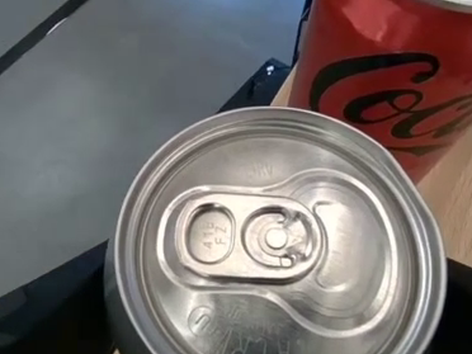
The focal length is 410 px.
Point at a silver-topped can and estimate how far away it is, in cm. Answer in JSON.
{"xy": [277, 265], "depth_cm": 7.3}
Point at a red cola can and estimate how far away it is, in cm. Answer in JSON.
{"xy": [432, 24], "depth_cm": 9.8}
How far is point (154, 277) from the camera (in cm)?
7.4
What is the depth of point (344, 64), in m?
0.12
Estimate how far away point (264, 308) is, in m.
0.07
